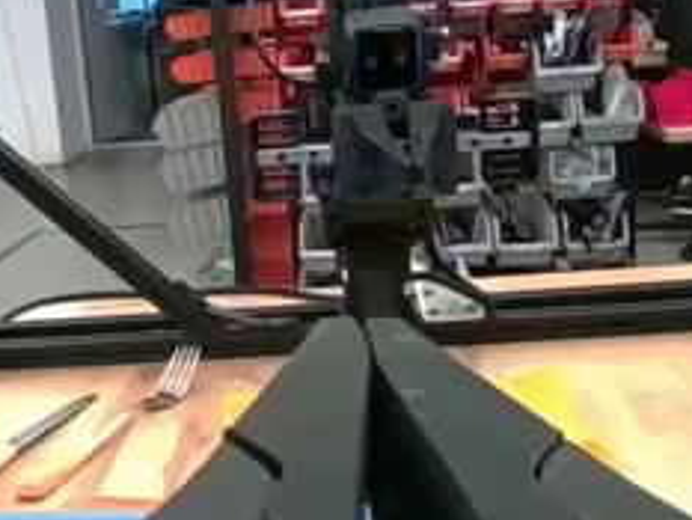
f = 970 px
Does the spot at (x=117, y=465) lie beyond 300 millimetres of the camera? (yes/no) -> Yes.
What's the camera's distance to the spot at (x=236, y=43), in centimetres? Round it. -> ~272 centimetres.
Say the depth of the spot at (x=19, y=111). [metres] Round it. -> ~5.11 metres.
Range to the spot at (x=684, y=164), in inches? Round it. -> ~115 inches.
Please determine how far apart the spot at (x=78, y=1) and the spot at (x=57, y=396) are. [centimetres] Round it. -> ~480 centimetres.
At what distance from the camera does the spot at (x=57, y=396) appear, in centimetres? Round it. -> ~72 centimetres.
